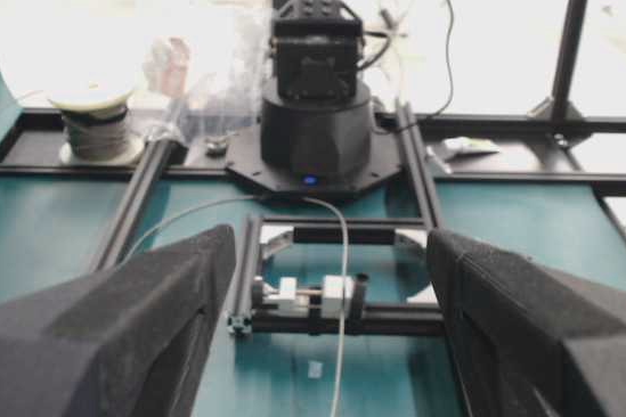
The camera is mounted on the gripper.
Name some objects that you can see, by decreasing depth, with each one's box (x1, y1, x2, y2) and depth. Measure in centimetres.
1. clear plastic bag: [131, 6, 271, 147], 93.2 cm
2. wire spool: [48, 82, 145, 166], 82.6 cm

